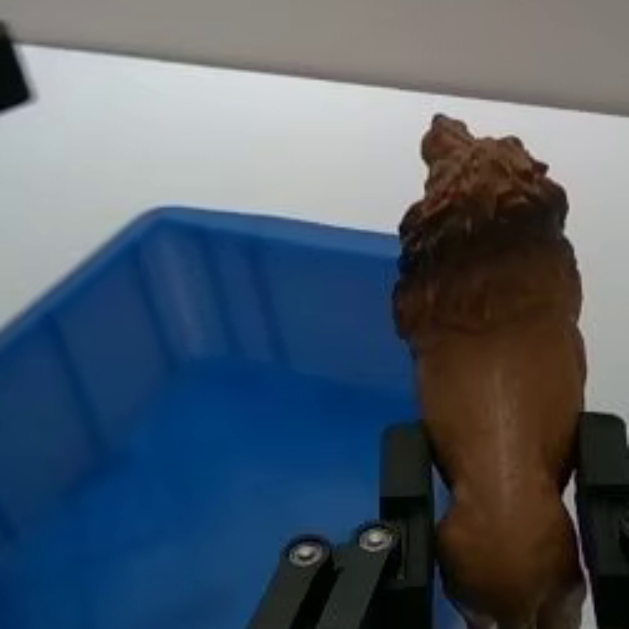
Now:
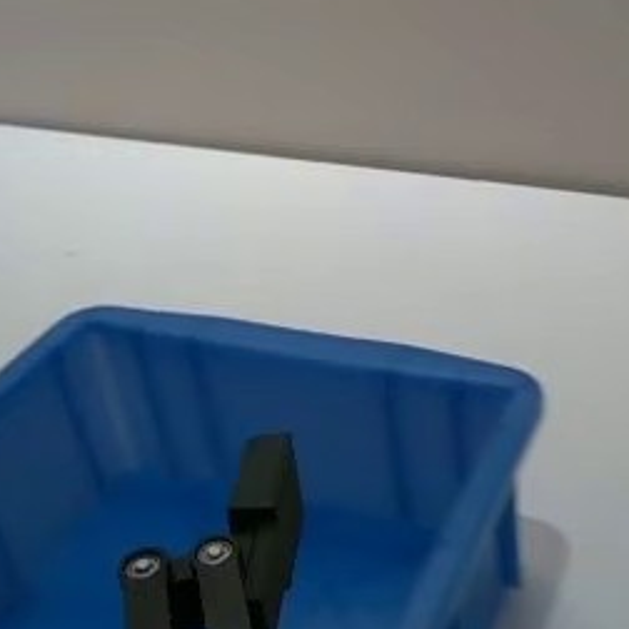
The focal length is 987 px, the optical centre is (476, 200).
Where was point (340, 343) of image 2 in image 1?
[382, 239]
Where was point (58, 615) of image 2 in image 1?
[138, 472]
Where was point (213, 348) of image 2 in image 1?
[269, 243]
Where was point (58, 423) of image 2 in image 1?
[134, 308]
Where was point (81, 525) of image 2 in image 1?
[154, 399]
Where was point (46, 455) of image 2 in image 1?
[124, 336]
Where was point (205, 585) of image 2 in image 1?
on the gripper
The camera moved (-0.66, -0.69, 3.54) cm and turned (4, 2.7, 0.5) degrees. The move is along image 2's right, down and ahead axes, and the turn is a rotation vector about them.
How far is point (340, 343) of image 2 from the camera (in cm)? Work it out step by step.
In image 1: (382, 239)
Lens distortion: small
Without the rotation = (382, 239) rotated by (-4, -2.7, -0.5) degrees = (335, 310)
Parallax in y = 310 - 343 = -33 px
Pixels from centre = 310 - 200 = 110 px
Depth = (focal length × move down - pixels from centre × move ahead) / parallax = (987 × (-0.69) - 110 × 3.54) / (-33) = (-681.03 - 389.4) / (-33) = -1070.43 / (-33) = 32.4 cm
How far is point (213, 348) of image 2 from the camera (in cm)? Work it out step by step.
In image 1: (269, 243)
Lens distortion: small
Without the rotation = (269, 243) rotated by (-4, -2.7, -0.5) degrees = (219, 315)
Parallax in y = 315 - 348 = -33 px
Pixels from centre = 315 - 200 = 115 px
Depth = (focal length × move down - pixels from centre × move ahead) / parallax = (987 × (-0.69) - 115 × 3.54) / (-33) = (-681.03 - 407.1) / (-33) = -1088.13 / (-33) = 33.0 cm
